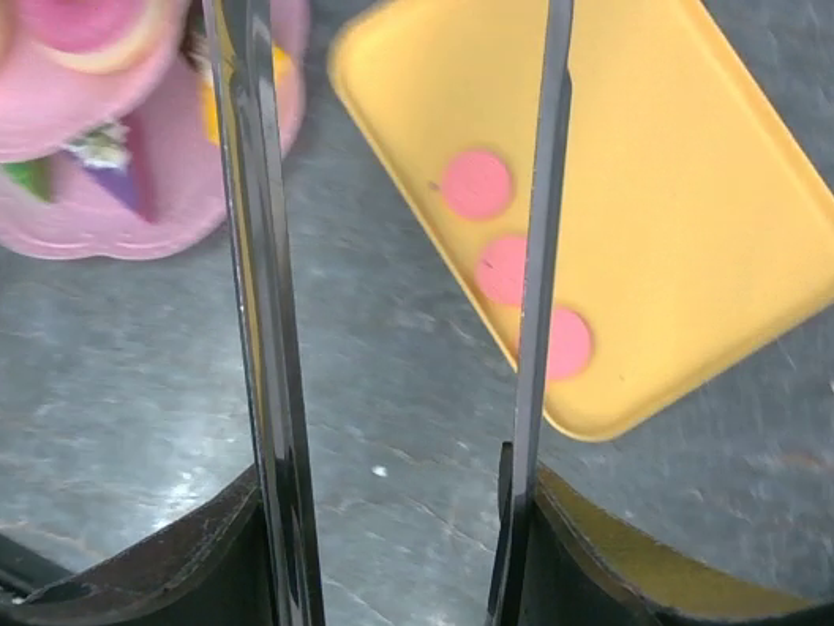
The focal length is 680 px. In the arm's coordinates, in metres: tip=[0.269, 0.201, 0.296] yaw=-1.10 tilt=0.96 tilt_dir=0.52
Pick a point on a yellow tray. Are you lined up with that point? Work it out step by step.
Yellow tray: at (710, 245)
Spot straight below the gripper: (432, 442)
Error right in the image: about 0.175 m
Error up in the image: about 0.122 m
Image right, in the arm's axes = (cos(yaw), sin(yaw)) = (cos(-1.10), sin(-1.10)) = (0.454, -0.891)
Image up, in the arm's axes = (-sin(yaw), cos(yaw)) = (0.891, 0.454)
Move = error right * image right + error up * image up = 0.175 * (0.454, -0.891) + 0.122 * (0.891, 0.454) = (0.188, -0.101) m
New position = tip + move = (0.269, 0.201) + (0.188, -0.101) = (0.457, 0.100) m
Distance to move = sqrt(0.188^2 + (-0.101)^2) = 0.213 m
Lined up (within 0.02 m)? 0.213 >= 0.02, so no
